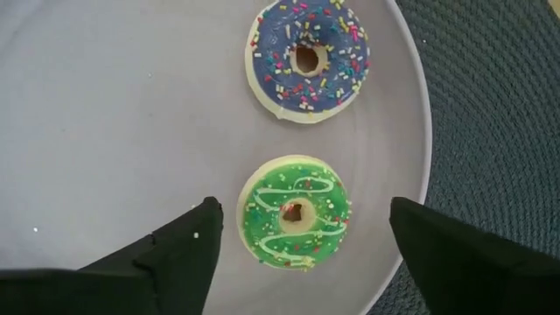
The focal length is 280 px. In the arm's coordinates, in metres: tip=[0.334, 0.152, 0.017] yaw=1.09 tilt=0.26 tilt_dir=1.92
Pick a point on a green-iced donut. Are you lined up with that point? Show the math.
Green-iced donut: pixel (294, 213)
Going straight down, the gripper lands at: (307, 207)
Gap right in the image ≈ -0.004 m
Gap up in the image ≈ -0.003 m
Image right, in the arm's axes = (cos(yaw), sin(yaw)) = (cos(1.09), sin(1.09)) = (0.462, 0.887)
Image up, in the arm's axes = (-sin(yaw), cos(yaw)) = (-0.887, 0.462)
Move = gap right · image right + gap up · image up = -0.004 · (0.462, 0.887) + (-0.003) · (-0.887, 0.462) = (0.001, -0.005) m
Target = tip + move = (0.334, 0.152) + (0.001, -0.005) = (0.335, 0.147) m
Distance to move = √(0.001² + (-0.005)²) = 0.005 m
Lined up (within 0.02 m)? 0.005 < 0.02, so yes
